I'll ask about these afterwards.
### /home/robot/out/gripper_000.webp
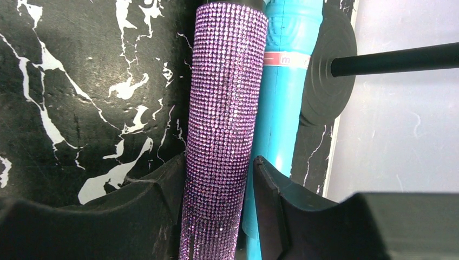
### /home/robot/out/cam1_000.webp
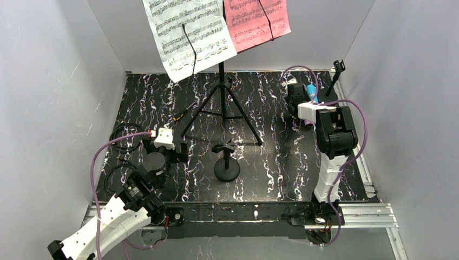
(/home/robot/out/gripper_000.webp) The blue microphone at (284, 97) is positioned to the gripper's right.
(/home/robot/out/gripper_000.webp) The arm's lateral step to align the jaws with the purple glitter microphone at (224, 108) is 0.2 in right.
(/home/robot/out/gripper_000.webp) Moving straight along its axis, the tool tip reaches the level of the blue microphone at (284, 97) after 1.4 in.
